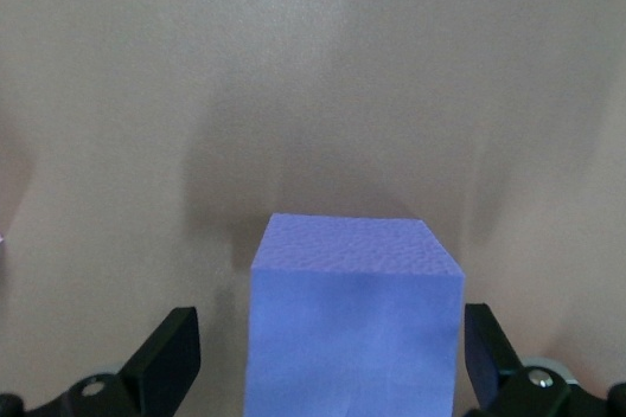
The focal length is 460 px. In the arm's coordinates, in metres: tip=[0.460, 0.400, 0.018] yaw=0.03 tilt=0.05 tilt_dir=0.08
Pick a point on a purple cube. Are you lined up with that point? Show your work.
Purple cube: pixel (353, 322)
Going straight down, the gripper lands at: (331, 313)
Gap right in the image ≈ 0.007 m
Gap up in the image ≈ 0.018 m
Image right, in the arm's axes = (cos(yaw), sin(yaw)) = (cos(0.03), sin(0.03)) = (1.000, 0.030)
Image up, in the arm's axes = (-sin(yaw), cos(yaw)) = (-0.030, 1.000)
Move = gap right × image right + gap up × image up = 0.007 × (1.000, 0.030) + 0.018 × (-0.030, 1.000) = (0.006, 0.018) m
Goal = tip + move = (0.460, 0.400) + (0.006, 0.018) = (0.466, 0.418) m
Distance to move = √(0.006² + 0.018²) = 0.019 m
Lined up (within 0.02 m)? 0.019 < 0.02, so yes
